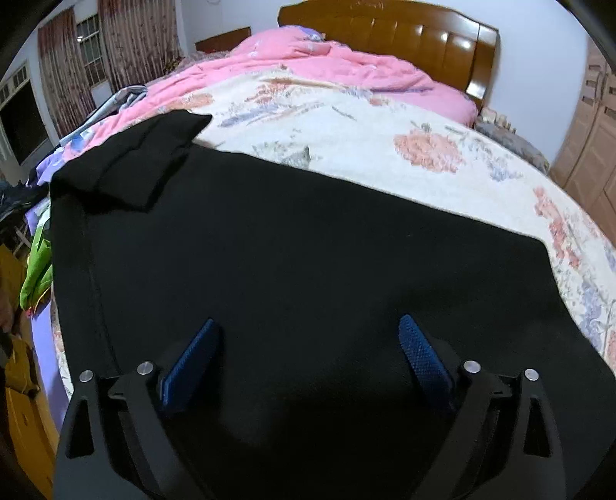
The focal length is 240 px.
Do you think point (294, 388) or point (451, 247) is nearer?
point (294, 388)

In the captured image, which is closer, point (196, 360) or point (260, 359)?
point (196, 360)

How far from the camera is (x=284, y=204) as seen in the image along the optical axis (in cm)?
15.5

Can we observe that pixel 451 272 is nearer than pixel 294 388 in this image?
No

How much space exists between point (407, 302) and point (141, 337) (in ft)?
0.502

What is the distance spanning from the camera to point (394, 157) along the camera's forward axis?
0.218 m

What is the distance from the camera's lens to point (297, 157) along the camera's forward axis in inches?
8.73

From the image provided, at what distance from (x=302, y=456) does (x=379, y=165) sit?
0.230m

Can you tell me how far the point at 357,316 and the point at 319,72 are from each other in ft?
2.940

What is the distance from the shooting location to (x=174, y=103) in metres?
0.348

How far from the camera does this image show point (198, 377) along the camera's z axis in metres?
0.079

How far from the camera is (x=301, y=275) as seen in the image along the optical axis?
0.127m

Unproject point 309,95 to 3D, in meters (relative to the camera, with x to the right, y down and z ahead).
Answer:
(0.000, -0.295, 0.370)

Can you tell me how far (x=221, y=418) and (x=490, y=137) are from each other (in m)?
1.448

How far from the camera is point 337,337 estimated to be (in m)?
0.106

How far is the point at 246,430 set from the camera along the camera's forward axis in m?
0.081

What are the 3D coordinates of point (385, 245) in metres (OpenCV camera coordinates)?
(0.043, -0.005, 0.129)

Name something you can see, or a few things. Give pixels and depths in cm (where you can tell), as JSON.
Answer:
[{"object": "floral bedsheet", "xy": [385, 127], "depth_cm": 26.3}, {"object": "wooden headboard", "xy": [404, 27]}, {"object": "pink quilt", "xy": [308, 57], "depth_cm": 87.6}]
